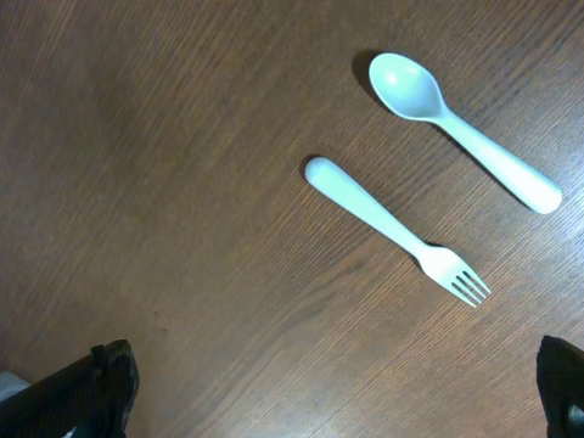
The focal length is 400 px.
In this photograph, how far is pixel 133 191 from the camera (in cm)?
32.1

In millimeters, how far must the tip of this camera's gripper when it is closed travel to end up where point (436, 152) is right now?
214

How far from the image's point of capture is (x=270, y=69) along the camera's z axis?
27.6cm

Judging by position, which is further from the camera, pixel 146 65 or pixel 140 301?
pixel 140 301

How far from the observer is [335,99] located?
10.75 inches

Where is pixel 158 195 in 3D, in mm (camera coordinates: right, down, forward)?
(-103, -18, 318)

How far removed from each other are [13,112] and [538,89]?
1.259 ft

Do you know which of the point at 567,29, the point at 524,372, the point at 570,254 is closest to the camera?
the point at 567,29

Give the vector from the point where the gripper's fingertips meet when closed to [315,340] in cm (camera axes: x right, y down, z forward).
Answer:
(1.2, 6.6, 23.3)

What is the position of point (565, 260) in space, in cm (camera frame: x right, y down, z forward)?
(20.1, 3.1, 27.3)

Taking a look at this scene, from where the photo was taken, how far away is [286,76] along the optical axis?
0.275 m

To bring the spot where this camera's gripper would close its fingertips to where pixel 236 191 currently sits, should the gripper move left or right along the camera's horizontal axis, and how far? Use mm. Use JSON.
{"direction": "left", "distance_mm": 49}

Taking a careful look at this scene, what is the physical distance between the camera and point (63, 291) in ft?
1.180

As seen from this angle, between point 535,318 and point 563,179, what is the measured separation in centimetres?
10.9

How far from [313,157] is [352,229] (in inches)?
2.40

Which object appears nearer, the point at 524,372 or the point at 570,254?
the point at 570,254

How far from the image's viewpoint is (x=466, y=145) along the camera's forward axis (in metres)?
0.258

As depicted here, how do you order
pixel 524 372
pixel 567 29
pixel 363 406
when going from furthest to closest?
pixel 363 406 > pixel 524 372 > pixel 567 29

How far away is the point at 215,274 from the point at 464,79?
0.236 metres

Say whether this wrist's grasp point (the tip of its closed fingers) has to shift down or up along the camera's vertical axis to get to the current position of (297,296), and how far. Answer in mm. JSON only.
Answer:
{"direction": "down", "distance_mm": 28}

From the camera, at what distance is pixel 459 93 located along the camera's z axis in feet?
0.841

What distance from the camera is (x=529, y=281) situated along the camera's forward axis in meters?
0.282

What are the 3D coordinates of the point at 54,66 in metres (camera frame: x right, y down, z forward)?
(-0.175, -0.113, 0.305)

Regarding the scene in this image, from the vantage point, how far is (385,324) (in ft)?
1.025

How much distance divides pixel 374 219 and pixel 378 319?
0.086 metres

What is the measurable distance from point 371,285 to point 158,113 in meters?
0.206

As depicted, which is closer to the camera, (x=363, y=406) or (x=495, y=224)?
(x=495, y=224)
